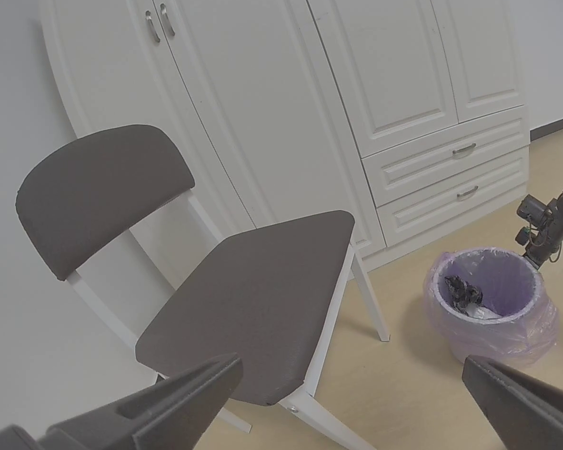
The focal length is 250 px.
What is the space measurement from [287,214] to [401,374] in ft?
1.938

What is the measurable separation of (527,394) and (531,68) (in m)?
2.162

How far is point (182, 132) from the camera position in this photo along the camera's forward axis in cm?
70.8

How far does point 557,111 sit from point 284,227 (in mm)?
2355

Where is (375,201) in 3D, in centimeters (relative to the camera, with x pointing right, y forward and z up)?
(32.0, 80.7, 8.5)

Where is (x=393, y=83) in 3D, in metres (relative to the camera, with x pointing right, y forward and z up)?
(0.323, 0.653, 0.449)

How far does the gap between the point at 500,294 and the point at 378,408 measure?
421mm

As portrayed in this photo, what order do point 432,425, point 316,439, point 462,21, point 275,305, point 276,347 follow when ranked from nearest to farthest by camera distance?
point 276,347 < point 275,305 < point 432,425 < point 316,439 < point 462,21

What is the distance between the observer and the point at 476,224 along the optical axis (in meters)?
0.843

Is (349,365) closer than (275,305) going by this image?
No

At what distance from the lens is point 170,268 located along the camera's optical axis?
878 millimetres

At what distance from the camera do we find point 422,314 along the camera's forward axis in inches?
25.52

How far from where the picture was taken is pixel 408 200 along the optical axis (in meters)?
0.809

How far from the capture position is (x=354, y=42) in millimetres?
608

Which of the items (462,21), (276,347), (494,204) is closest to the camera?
(276,347)

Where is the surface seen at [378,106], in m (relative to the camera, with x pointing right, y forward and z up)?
(0.284, 0.685, 0.374)

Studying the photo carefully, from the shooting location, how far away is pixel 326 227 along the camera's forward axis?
46.3 cm

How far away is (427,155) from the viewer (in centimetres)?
73.8

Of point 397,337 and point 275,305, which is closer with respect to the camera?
point 275,305

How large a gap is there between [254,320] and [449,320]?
14.32 inches

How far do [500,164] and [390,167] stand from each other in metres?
0.528

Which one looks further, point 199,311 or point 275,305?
point 199,311

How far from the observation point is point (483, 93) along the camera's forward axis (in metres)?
0.639
